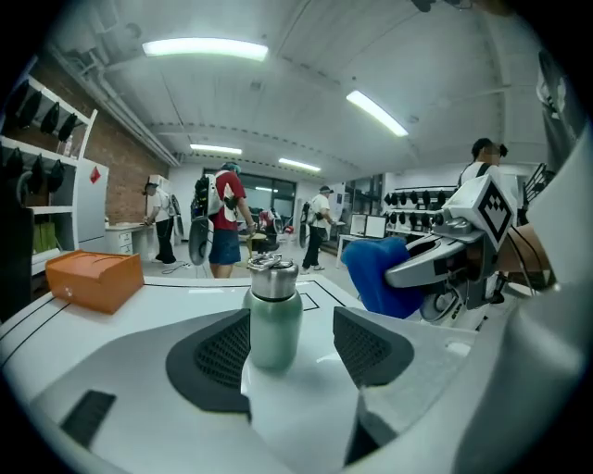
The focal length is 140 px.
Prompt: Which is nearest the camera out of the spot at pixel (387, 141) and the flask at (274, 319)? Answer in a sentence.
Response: Of the flask at (274, 319) and the spot at pixel (387, 141), the one nearer the lens is the flask at (274, 319).

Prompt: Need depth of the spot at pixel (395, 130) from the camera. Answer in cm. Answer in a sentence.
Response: From the lens, the spot at pixel (395, 130) is about 155 centimeters away.

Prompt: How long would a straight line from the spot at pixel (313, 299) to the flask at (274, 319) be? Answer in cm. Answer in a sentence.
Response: A straight line from the spot at pixel (313, 299) to the flask at (274, 319) would be 21 centimeters long.

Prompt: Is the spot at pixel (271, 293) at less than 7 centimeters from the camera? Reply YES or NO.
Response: NO

